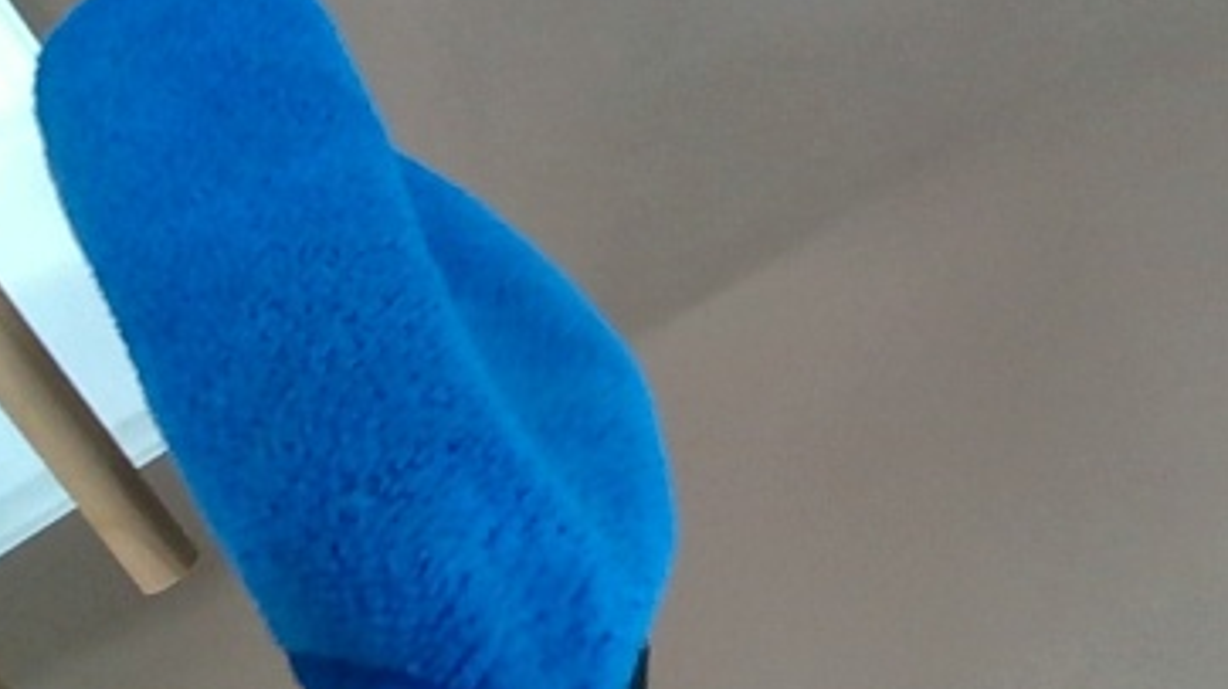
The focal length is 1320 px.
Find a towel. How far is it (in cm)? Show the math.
Location: (405, 425)
Edges: (197, 505), (572, 285)
Size in pixels = √((572 - 197)² + (505 - 285)²) = 435 px
Real size ≈ 4.6 cm
Depth = focal length · real size / size in pixels = 1320 · 4.6 / 435 = 14.0 cm
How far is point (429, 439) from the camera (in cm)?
12.7
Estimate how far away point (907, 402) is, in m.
0.474
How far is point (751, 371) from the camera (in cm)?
45.3
